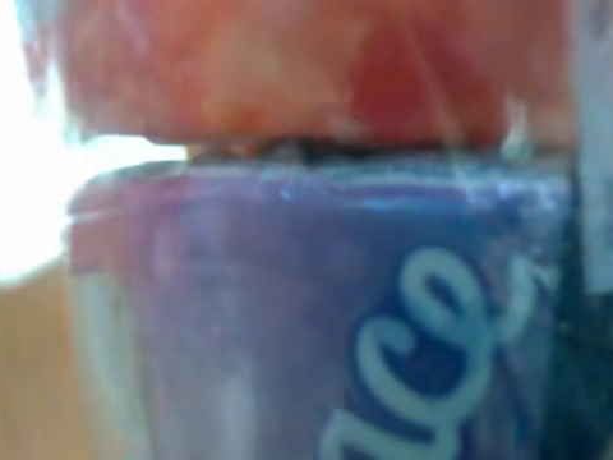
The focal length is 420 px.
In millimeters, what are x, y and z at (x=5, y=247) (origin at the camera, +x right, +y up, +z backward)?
(-438, -25, -648)

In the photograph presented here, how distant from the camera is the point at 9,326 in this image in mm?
659

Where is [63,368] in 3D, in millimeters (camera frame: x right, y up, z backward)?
(-332, -191, -600)

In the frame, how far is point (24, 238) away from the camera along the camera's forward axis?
25.44 inches

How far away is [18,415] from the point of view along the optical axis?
1.973 ft

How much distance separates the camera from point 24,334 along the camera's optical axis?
64.4cm

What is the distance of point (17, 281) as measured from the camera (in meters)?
0.683

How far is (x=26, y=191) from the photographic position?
1.861 feet

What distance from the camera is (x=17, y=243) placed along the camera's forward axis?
649mm

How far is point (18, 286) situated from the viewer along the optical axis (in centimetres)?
67.8

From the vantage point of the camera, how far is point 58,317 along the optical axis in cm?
63.2
